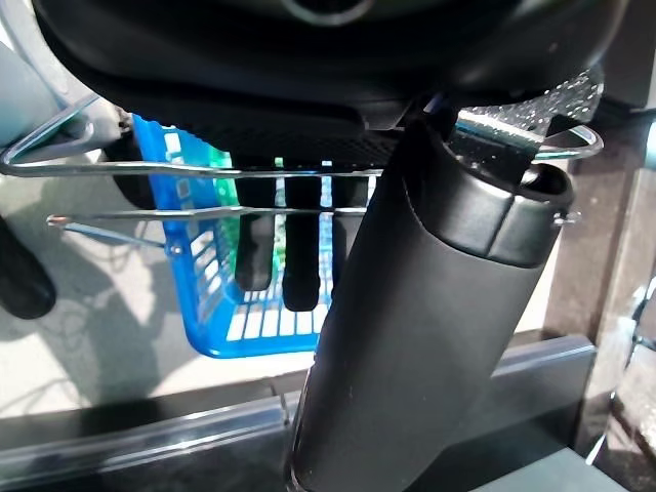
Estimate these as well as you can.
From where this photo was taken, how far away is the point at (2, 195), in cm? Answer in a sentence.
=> The z-distance from the camera to the point at (2, 195) is 38.2 cm.
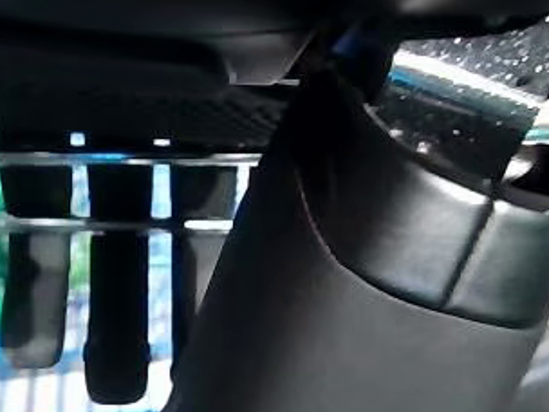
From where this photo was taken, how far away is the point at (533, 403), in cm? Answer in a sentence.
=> The z-distance from the camera to the point at (533, 403) is 67.9 cm.
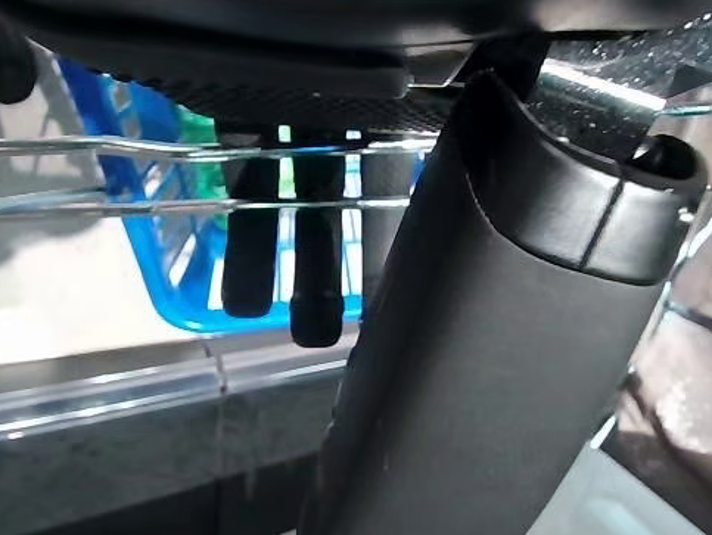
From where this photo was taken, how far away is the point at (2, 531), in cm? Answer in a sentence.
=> The z-distance from the camera to the point at (2, 531) is 48.2 cm.
